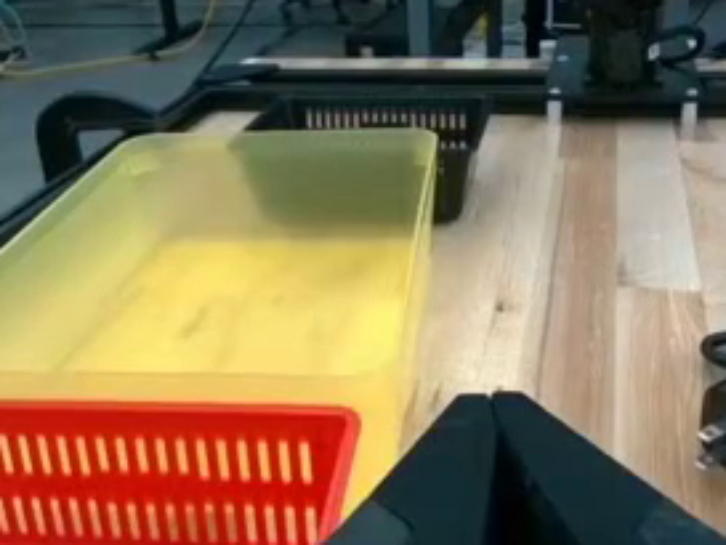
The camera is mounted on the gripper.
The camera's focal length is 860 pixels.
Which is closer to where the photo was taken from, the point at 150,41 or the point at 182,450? I'd say the point at 182,450.
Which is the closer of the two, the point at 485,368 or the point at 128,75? The point at 485,368 is in front.
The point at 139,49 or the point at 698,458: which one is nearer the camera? The point at 698,458 is in front.
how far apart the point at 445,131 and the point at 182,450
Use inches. Looks like 14.6 inches.
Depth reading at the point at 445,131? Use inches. Roughly 23.6 inches.
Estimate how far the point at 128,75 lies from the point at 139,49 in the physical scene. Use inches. 18.8 inches
